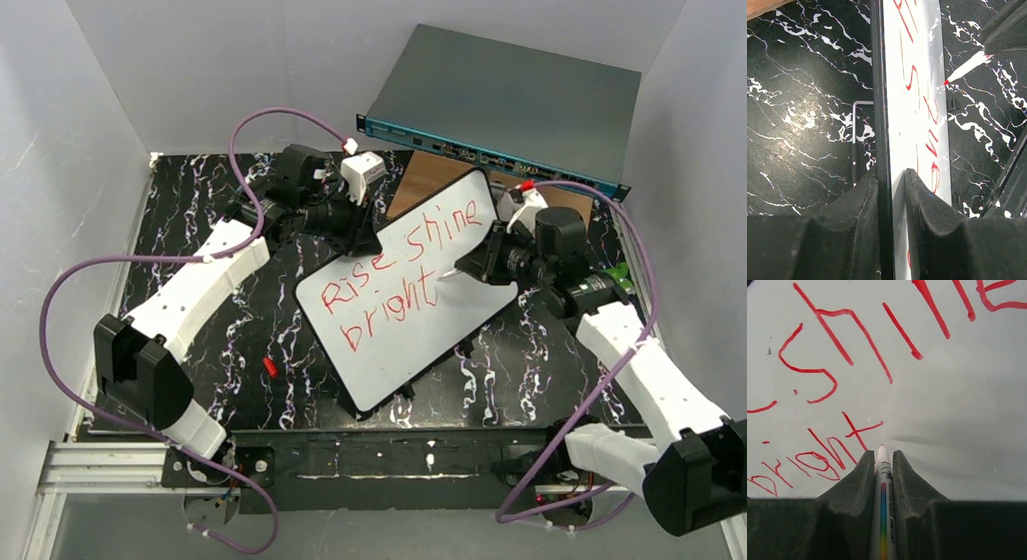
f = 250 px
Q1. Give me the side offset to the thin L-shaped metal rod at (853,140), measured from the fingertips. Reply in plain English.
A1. Roughly 5.9 centimetres left for the thin L-shaped metal rod at (853,140).

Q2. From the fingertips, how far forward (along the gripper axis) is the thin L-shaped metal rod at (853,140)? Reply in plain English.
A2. Roughly 15.6 centimetres ahead of the tips.

